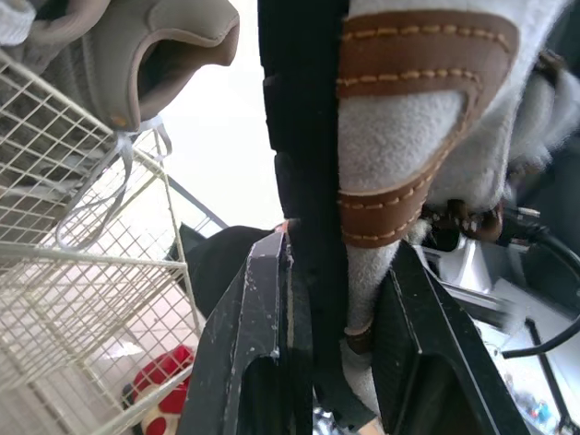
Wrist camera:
Is the spot at (384, 321) nearer than 4 cm to the camera or not? (yes/no)
Answer: No.
From the camera's point of view, is the spot at (275, 270) more than 10 cm away? (yes/no)
Answer: No.
Which is the more faraway one, the spot at (87, 134) or the spot at (420, 273)?
Answer: The spot at (87, 134).
Depth reading at the spot at (286, 130)?
Answer: ~6.1 cm.
